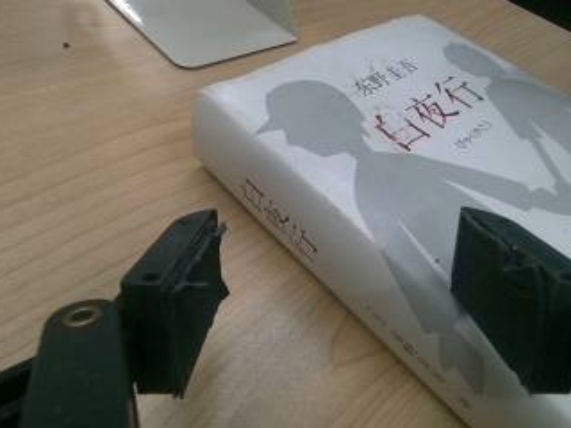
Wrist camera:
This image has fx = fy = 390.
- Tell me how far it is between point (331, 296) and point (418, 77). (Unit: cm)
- Roughly 10.3 cm
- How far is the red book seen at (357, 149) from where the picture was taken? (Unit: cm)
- I don't see the red book anywhere in the frame.
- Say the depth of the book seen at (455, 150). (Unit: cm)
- Roughly 14.1 cm
